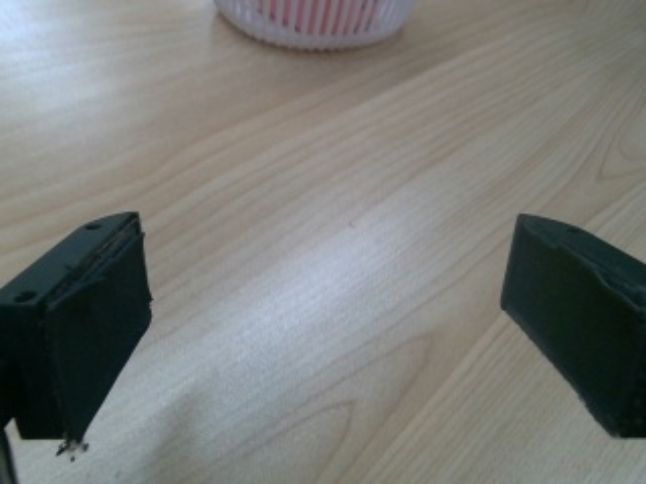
| real distance pixel [253, 426] to pixel [75, 45] | 21.4cm. |
| range pixel [17, 200] to pixel [616, 279] | 18.9cm. |
| measured depth of pixel [616, 279] | 7.4cm. |
| pixel [75, 45] depth | 22.2cm. |
| depth to pixel [17, 200] | 16.1cm. |
| closer: pixel [253, 426] or pixel [126, 152] | Pixel [253, 426]. |
| sensor-to-pixel [566, 214] distance | 20.9cm. |
| viewer distance to pixel [396, 198] | 19.6cm. |
